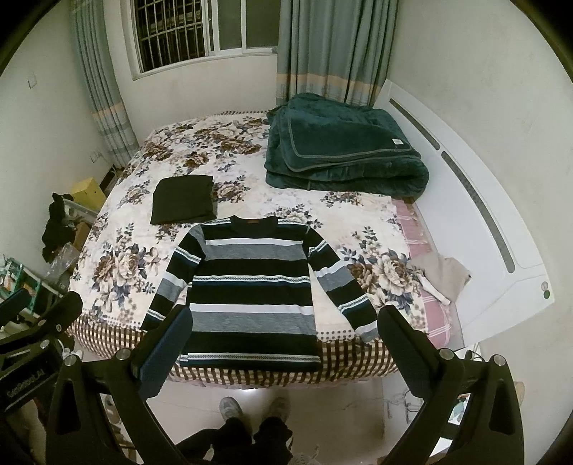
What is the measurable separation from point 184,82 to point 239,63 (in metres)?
0.49

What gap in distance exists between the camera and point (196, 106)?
153.5 centimetres

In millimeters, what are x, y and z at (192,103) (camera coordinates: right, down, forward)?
(-804, -1189, 1500)

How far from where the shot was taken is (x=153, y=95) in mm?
1367

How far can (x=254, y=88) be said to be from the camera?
1436 mm

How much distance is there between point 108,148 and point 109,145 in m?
0.05

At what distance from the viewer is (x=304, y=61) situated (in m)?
1.18

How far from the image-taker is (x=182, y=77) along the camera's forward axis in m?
1.28

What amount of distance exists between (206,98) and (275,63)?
25.26 inches

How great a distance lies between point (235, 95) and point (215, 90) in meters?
0.18

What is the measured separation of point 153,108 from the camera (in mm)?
1476

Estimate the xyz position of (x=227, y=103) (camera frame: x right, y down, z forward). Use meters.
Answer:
(-0.483, -1.153, 1.539)

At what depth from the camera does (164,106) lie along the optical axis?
1486 mm

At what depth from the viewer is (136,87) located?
1.26m

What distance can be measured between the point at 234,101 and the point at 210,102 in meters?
0.20

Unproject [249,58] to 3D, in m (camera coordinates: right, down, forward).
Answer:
(-0.269, -1.371, 1.210)

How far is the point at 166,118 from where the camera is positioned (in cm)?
159.6
